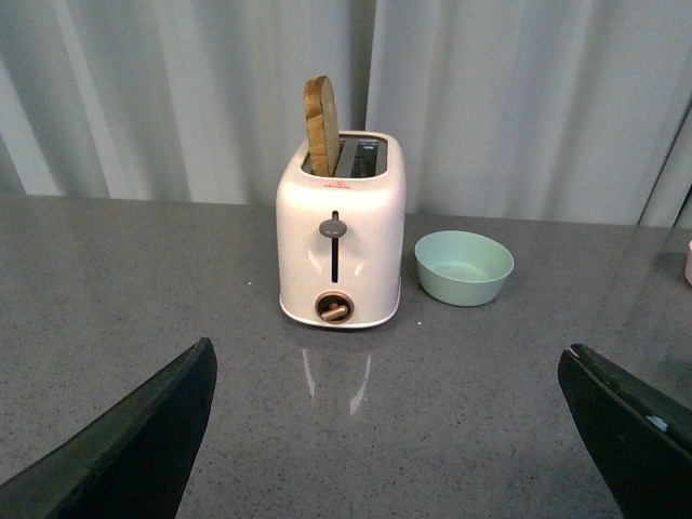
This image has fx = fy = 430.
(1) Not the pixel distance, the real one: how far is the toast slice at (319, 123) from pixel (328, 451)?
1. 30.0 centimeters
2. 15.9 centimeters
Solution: 1.
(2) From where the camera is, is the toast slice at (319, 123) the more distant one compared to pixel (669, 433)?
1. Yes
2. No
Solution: 1.
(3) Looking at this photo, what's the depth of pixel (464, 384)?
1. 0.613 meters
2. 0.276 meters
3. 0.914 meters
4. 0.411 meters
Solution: 4.
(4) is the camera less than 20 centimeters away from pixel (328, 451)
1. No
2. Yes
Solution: 1.
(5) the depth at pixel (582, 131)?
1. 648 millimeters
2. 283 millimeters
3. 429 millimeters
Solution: 1.
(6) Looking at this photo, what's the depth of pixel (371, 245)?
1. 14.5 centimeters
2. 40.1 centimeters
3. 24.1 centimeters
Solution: 2.
